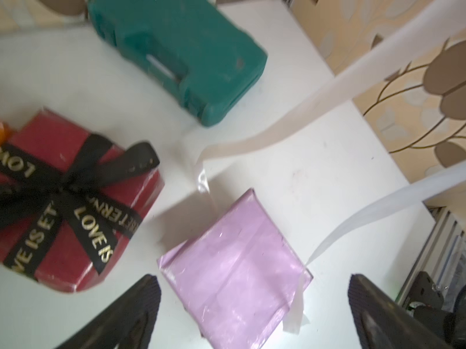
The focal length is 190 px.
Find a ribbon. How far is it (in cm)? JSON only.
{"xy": [56, 195], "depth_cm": 18.0}
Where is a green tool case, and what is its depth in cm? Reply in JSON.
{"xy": [178, 33], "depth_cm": 32.0}
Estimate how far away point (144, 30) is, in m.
0.302
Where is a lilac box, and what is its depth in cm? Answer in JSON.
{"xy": [232, 272], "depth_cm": 22.3}
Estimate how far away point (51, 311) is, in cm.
21.8
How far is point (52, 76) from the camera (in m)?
0.287
